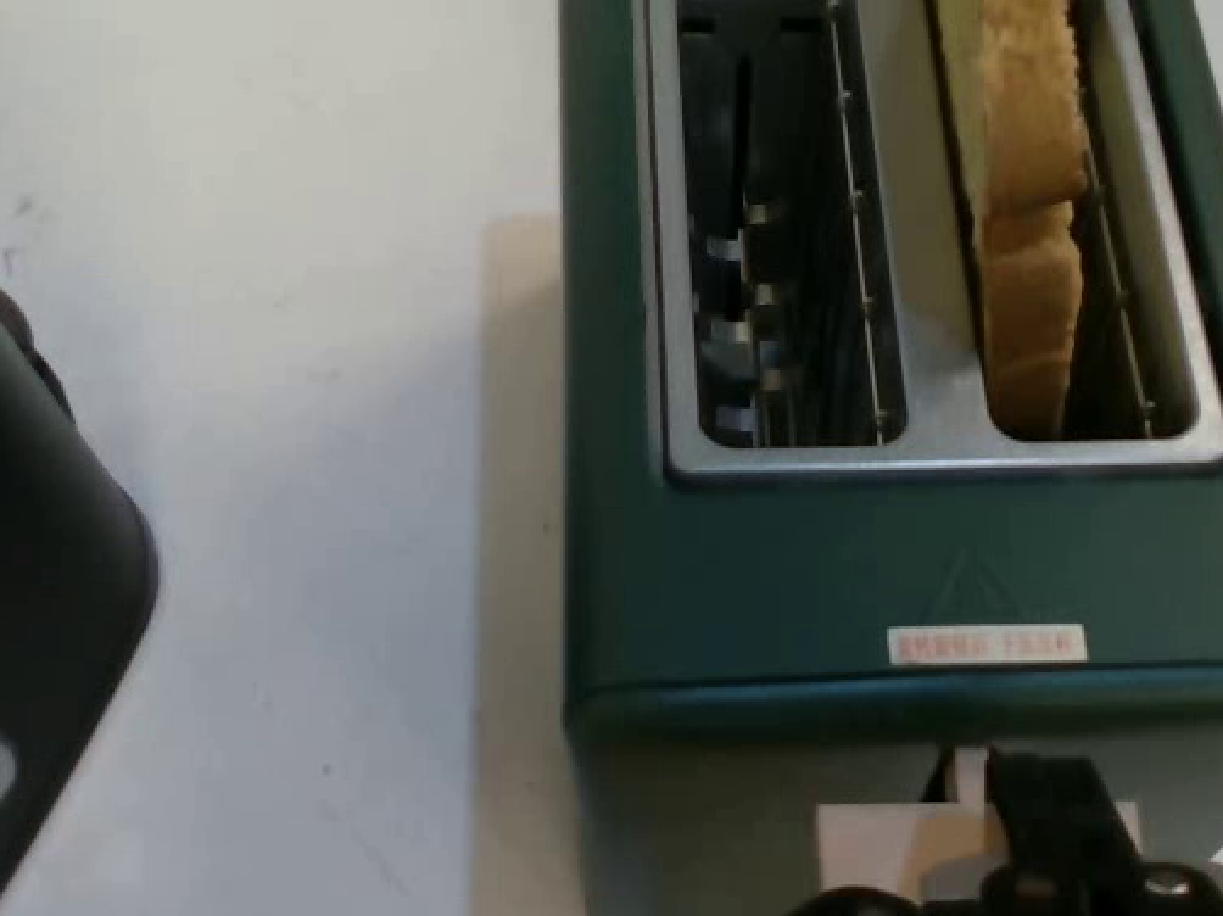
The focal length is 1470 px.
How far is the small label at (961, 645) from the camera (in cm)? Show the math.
Physical size ~ 3.0 cm
Edges: (888, 645), (1085, 645)
Apparent size = 1085 - 888 = 197 px
Distance = focal length * physical size / apparent size = 1470 * 3.0 / 197 = 22.4 cm
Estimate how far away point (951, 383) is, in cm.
24.3
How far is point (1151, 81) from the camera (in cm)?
28.1
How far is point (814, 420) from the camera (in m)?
0.329
